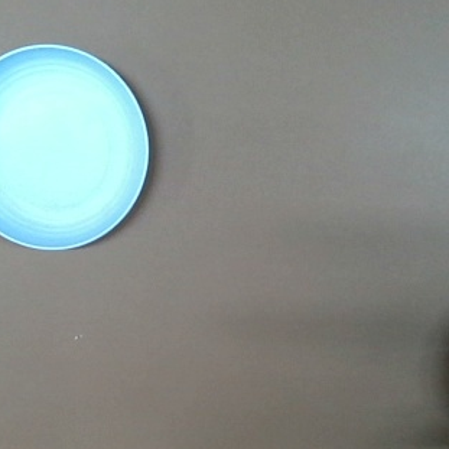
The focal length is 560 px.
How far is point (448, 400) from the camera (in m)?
0.61
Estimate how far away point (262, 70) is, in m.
0.55
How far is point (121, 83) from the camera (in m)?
0.54
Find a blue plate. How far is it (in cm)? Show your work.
Location: (51, 133)
Endpoints: (49, 45), (49, 249)
Size in pixels = 249 - 45 = 204 px
Real size ≈ 19.9 cm
Distance from the camera = focal length × real size / size in pixels = 560 × 19.9 / 204 = 54.6 cm
